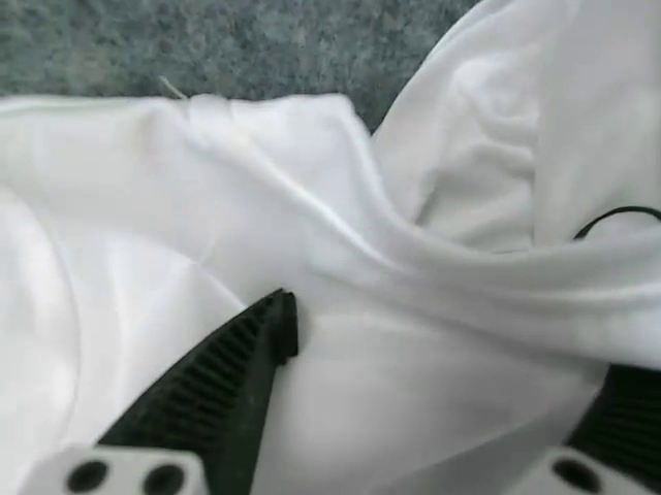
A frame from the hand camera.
How far back from the lens is the white shirt near (311,186)?
Options: 14 centimetres | 60 centimetres | 29 centimetres | 122 centimetres
14 centimetres
i need the depth for the surface at (142,191)
Options: 15 centimetres | 9 centimetres | 4 centimetres | 6 centimetres
15 centimetres
what is distance of the surface at (253,272) to the camera
Options: 31 centimetres | 15 centimetres
15 centimetres
Who is nearer to the camera, the surface at (183,434) or the surface at (534,188)?
Options: the surface at (183,434) | the surface at (534,188)
the surface at (183,434)
How far apart are the surface at (119,252) and the white shirt near (311,186) in real space, point to point?
Options: 3 centimetres | 7 centimetres
7 centimetres
What's the distance from my viewpoint to the surface at (349,405)?
Options: 3 centimetres | 14 centimetres | 7 centimetres | 1 centimetre
14 centimetres
Find the distance between the surface at (253,272) and the surface at (190,309).
Options: 5 centimetres | 10 centimetres | 2 centimetres
2 centimetres
